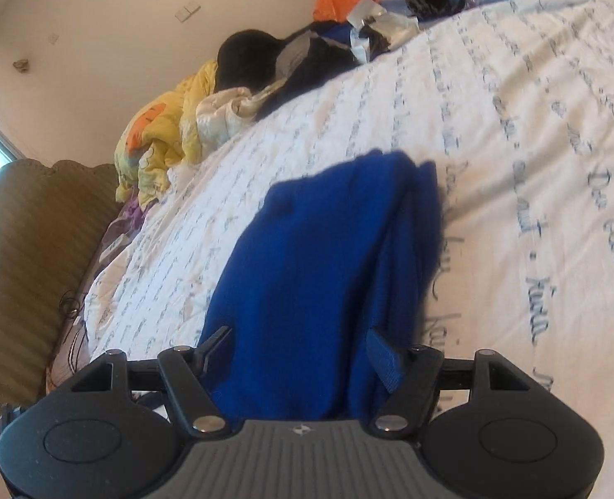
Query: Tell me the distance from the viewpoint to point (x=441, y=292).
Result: 201 millimetres.
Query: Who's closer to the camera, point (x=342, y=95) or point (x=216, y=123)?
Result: Point (x=342, y=95).
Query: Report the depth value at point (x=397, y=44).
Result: 623 millimetres.
